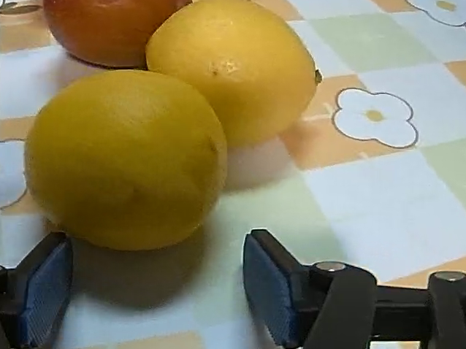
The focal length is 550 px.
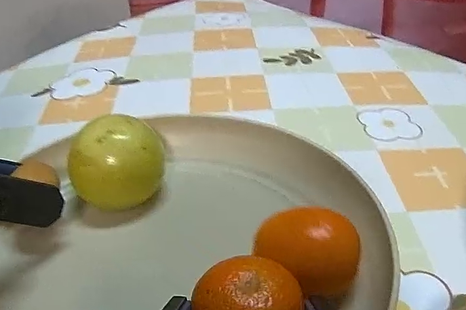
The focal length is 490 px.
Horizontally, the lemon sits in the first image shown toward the left.
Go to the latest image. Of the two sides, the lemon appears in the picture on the left.
